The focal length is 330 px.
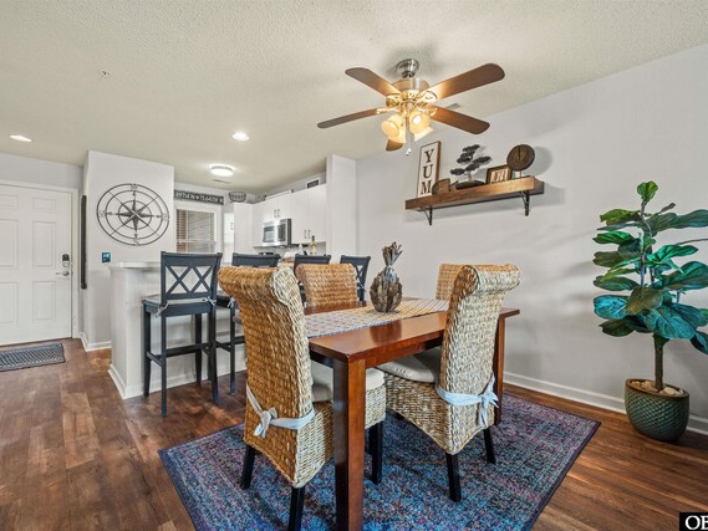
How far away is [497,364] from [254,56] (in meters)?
2.49

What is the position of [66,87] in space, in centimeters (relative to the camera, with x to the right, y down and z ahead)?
(-218, -135, 244)

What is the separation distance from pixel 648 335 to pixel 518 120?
1.91m

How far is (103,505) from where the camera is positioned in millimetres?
1393

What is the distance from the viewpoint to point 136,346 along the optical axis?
2540 mm

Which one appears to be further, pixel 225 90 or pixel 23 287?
pixel 23 287

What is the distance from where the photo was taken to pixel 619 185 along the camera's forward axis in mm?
2414

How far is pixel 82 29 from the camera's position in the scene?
1843 millimetres

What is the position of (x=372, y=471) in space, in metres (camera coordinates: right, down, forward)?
(0.09, 0.99, 1.59)

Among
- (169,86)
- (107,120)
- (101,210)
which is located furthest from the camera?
(101,210)

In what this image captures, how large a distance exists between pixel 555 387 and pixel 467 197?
1.70 m

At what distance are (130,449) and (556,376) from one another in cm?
298

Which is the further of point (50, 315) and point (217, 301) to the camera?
point (50, 315)

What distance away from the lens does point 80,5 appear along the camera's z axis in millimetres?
1678

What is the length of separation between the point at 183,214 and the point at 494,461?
18.1 feet

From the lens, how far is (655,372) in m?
2.14

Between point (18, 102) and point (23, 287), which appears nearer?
point (18, 102)

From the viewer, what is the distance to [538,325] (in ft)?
9.11

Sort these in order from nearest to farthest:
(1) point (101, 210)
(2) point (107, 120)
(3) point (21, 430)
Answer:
(3) point (21, 430) → (2) point (107, 120) → (1) point (101, 210)

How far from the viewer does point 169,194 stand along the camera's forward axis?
177 inches

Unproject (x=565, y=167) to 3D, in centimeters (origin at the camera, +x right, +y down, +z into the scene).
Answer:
(164, -77, 264)

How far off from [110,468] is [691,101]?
3984 mm

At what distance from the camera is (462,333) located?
4.53 feet
